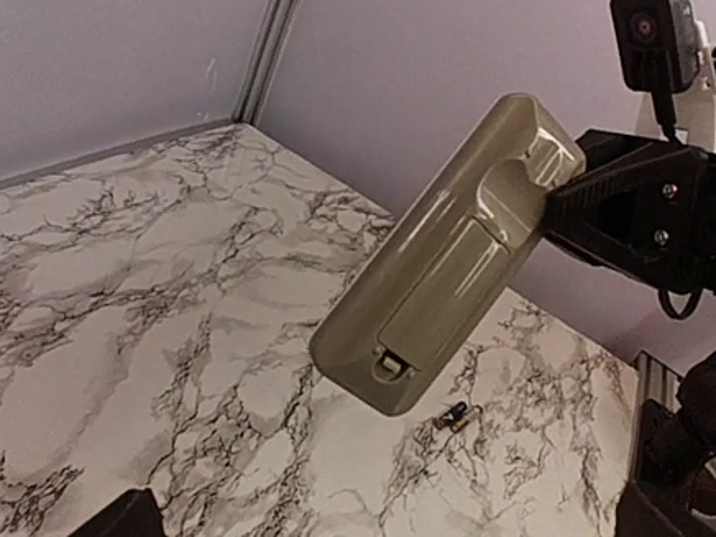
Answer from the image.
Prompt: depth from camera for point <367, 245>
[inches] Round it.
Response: 27 in

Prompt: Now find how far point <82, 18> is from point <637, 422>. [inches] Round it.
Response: 31 in

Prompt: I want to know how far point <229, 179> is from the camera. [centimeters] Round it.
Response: 70 cm

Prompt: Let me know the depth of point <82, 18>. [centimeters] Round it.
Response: 52 cm

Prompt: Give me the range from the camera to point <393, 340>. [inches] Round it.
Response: 8 in

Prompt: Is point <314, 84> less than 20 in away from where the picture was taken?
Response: no

